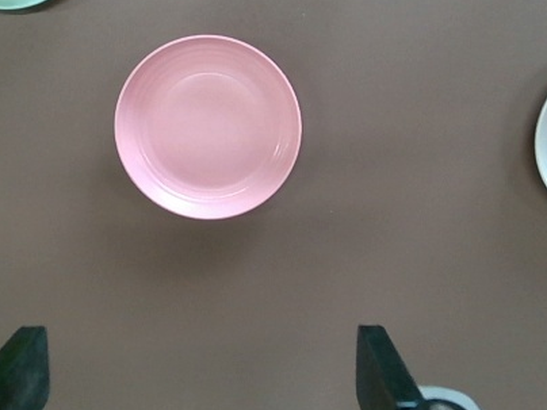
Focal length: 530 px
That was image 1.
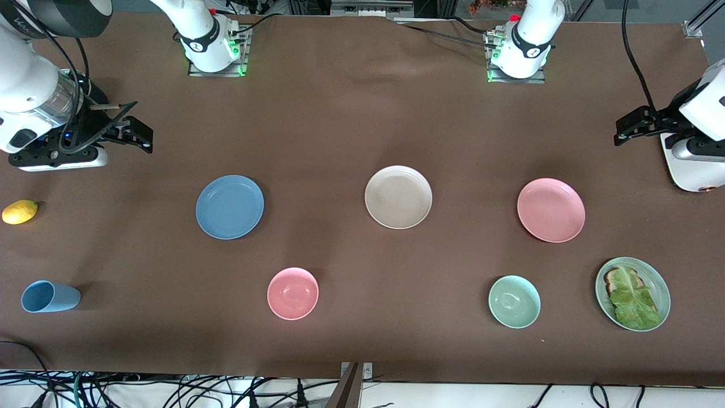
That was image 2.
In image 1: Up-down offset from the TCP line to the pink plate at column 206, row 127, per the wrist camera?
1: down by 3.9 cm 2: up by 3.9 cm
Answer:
2
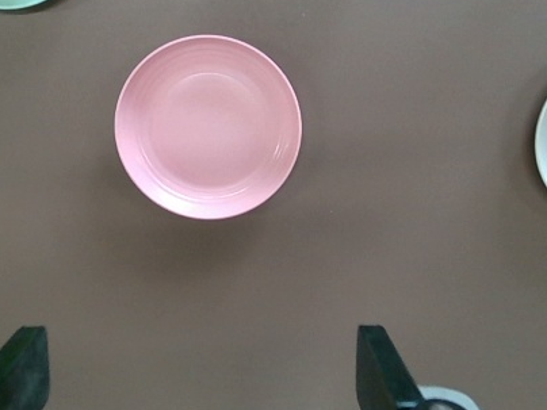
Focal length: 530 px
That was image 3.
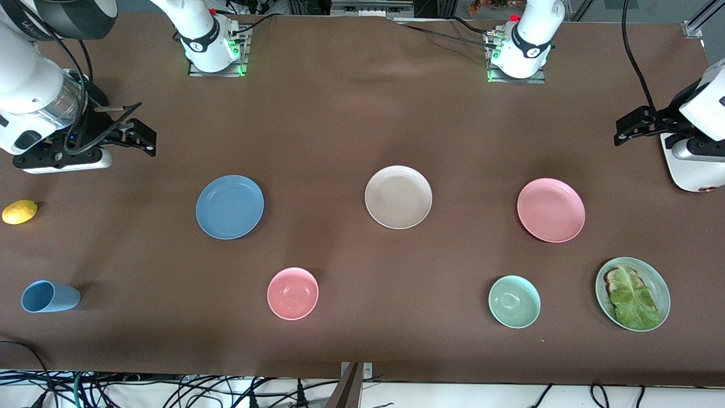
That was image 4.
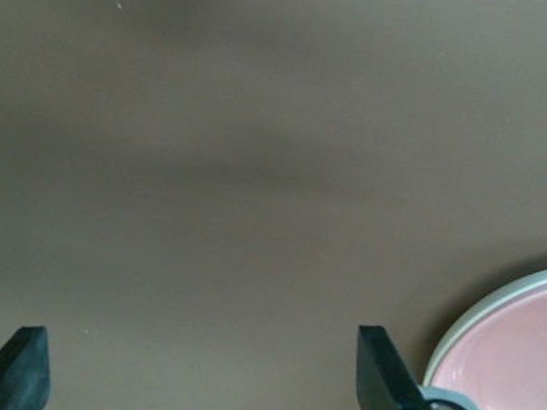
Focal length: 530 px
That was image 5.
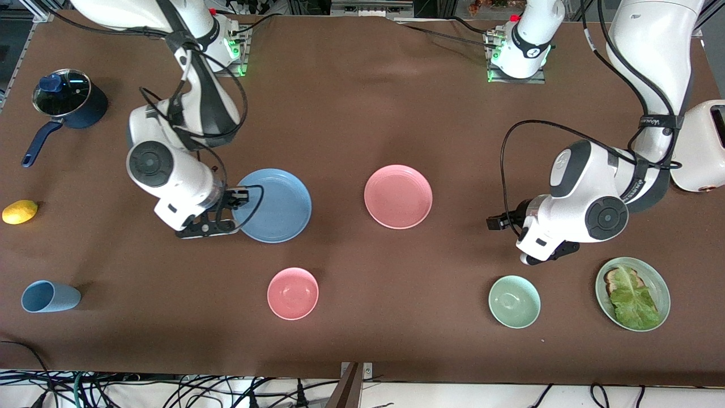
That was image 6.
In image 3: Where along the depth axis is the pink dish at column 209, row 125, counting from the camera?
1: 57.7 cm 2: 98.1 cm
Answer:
1
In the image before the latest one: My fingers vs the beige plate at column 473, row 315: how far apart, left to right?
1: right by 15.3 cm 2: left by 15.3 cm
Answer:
1
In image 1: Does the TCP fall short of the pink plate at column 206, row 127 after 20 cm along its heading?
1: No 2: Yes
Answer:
2
